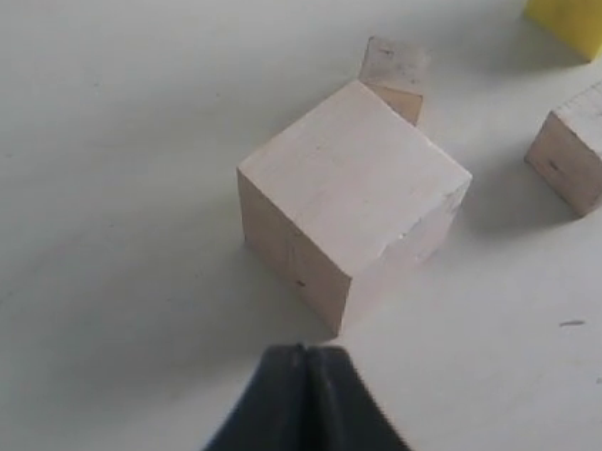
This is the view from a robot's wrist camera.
Question: How far off is point [40, 121] from whoever took this picture?
[a] 17 inches
[b] 8 inches
[c] 4 inches
[d] 2 inches
Answer: [a] 17 inches

Question: Compare point [229, 24] with point [326, 343]: which one is closer to the camera?
[a] point [229, 24]
[b] point [326, 343]
Answer: [b] point [326, 343]

Question: is point [362, 6] nearer to camera compared to point [13, 194]
[a] Yes
[b] No
Answer: [b] No

Question: does point [283, 282] sit further than 7 inches away from the lens
[a] Yes
[b] No
Answer: [a] Yes

Question: Camera-to-point [111, 308] range?
[a] 15 inches
[b] 10 inches
Answer: [a] 15 inches

Question: Estimate, in the real 3D scene, the distance from point [40, 121] to point [111, 308].
[a] 5 inches
[b] 3 inches
Answer: [a] 5 inches

